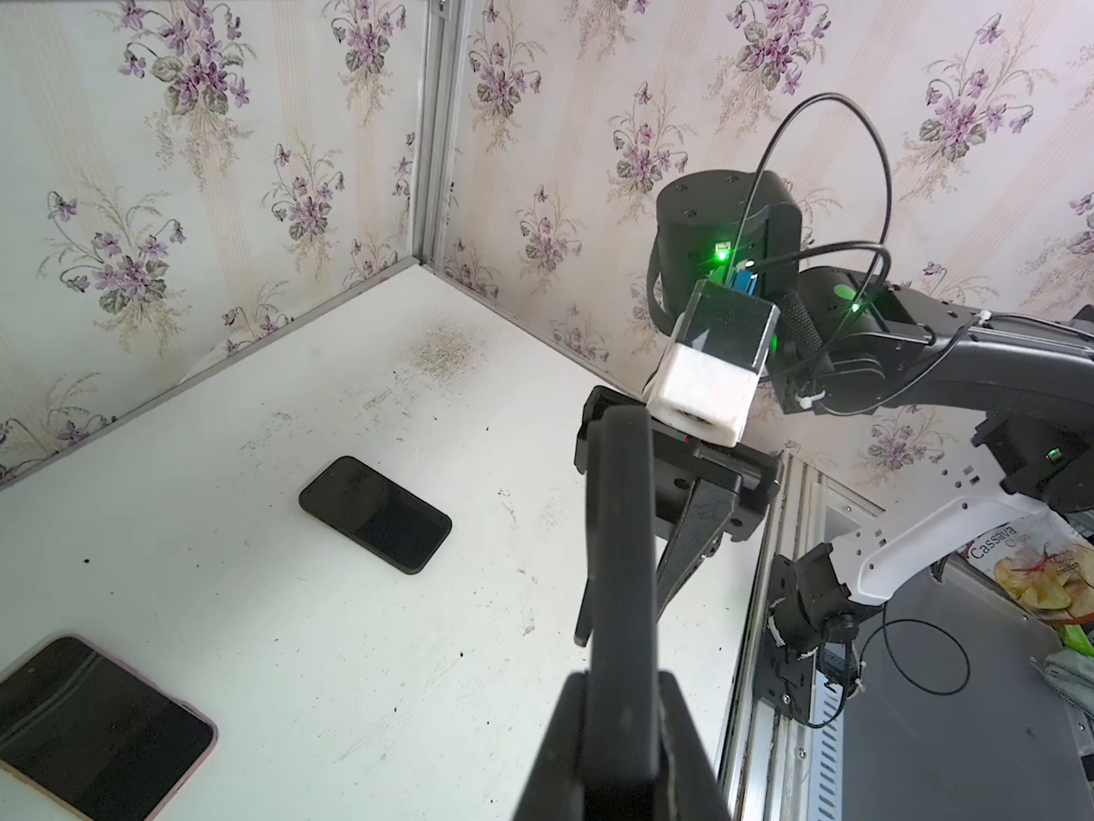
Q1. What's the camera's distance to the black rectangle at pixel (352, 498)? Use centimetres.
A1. I'd estimate 55.4 cm.

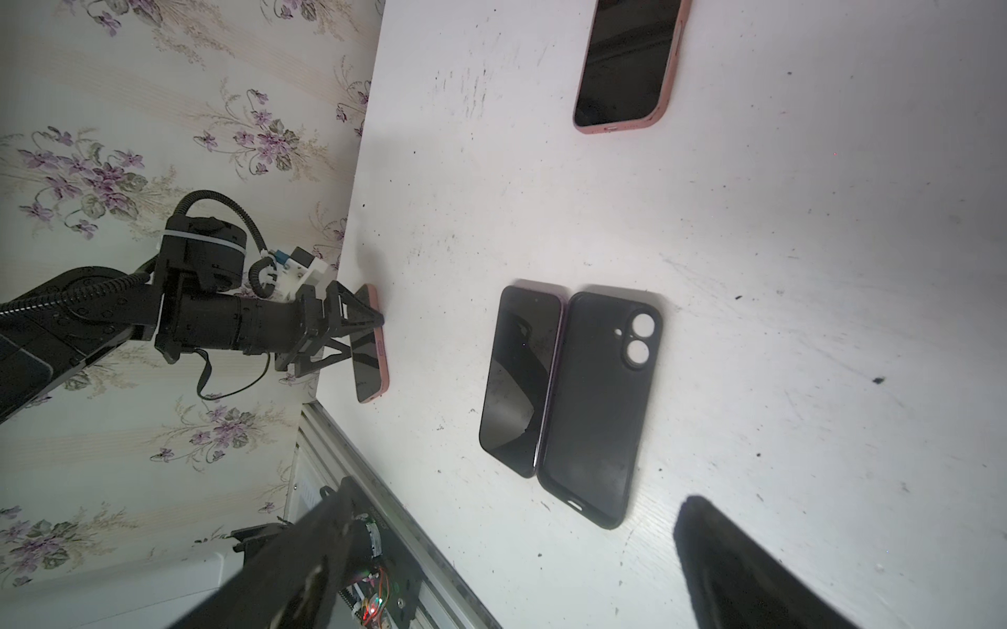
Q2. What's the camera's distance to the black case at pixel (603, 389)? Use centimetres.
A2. I'd estimate 25.9 cm.

